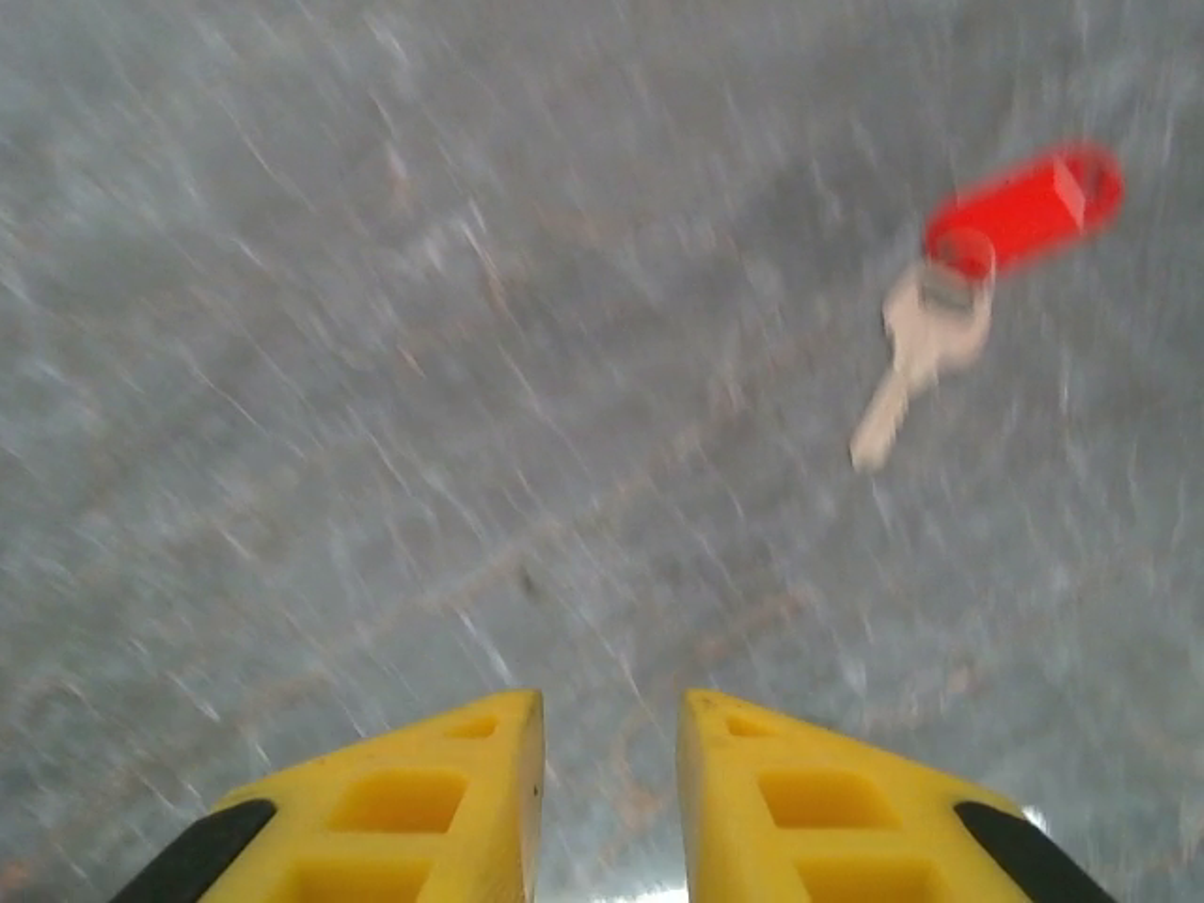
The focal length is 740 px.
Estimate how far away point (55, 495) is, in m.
0.229
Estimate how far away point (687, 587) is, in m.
0.193
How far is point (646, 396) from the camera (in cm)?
20.0
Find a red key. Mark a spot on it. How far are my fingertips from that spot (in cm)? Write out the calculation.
Where the fingertips would meet: pixel (612, 722), depth ≈ 9.3 cm
Red key: pixel (1063, 196), depth ≈ 18.3 cm
Forward = object depth - fingertip depth = 18.3 - 9.3 = 9.0 cm
Right of the fingertips ≈ 11.4 cm
Down from the fingertips ≈ -9.8 cm
Straight-line distance = sqrt(forward^2 + right^2 + down^2) = sqrt(9.0^2 + 11.4^2 + (-9.8)^2) = 17.5 cm
